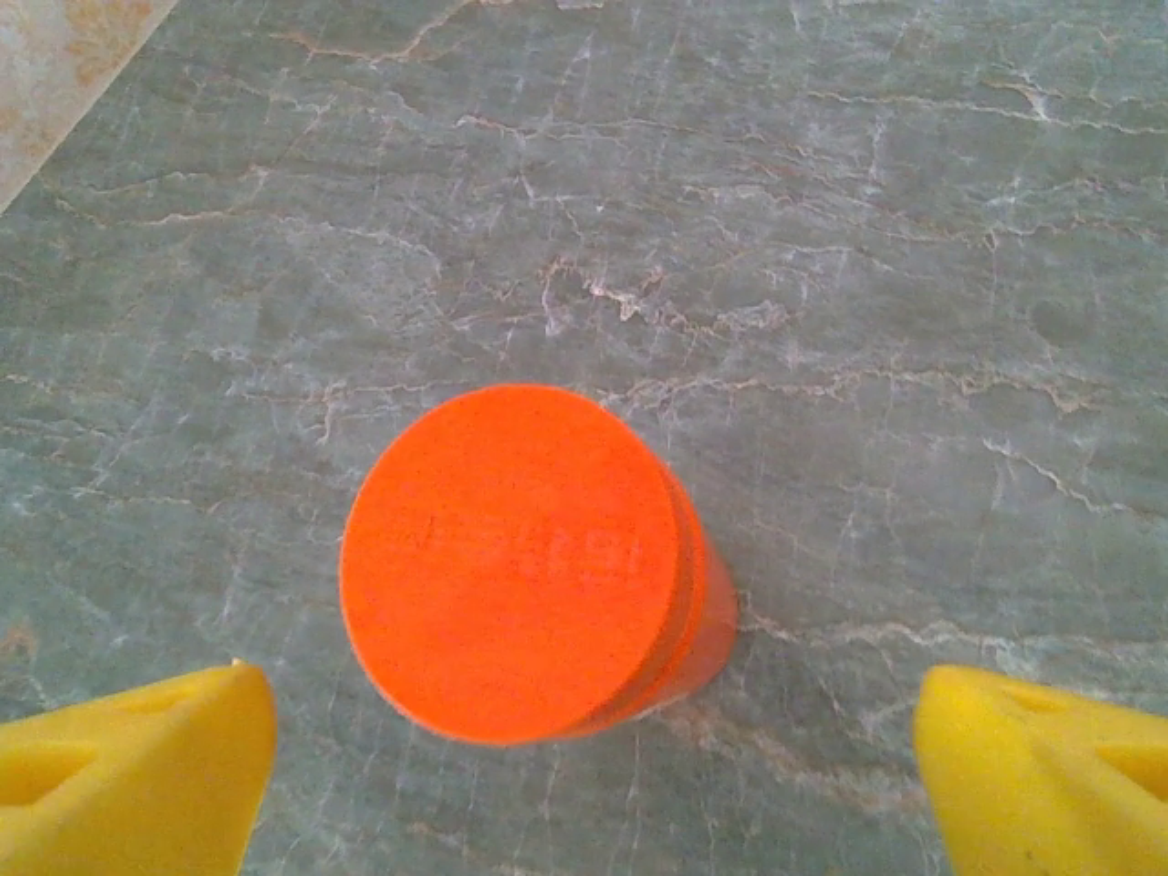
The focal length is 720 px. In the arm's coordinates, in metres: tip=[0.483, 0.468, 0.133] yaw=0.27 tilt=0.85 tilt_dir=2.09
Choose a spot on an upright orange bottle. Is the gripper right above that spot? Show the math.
Upright orange bottle: at (513, 557)
Spot straight below the gripper: (594, 700)
Offset right in the picture ≈ -0.011 m
Offset up in the picture ≈ 0.019 m
Picture right, in the arm's axes = (cos(yaw), sin(yaw)) = (cos(0.27), sin(0.27)) = (0.964, 0.267)
Picture up, in the arm's axes = (-sin(yaw), cos(yaw)) = (-0.267, 0.964)
Move = offset right × picture right + offset up × picture up = -0.011 × (0.964, 0.267) + 0.019 × (-0.267, 0.964) = (-0.016, 0.015) m
Goal = tip + move = (0.483, 0.468) + (-0.016, 0.015) = (0.467, 0.483) m
Distance to move = √((-0.016)² + 0.015²) = 0.022 m
Lined up (within 0.02 m)? 0.022 ≥ 0.02, so no
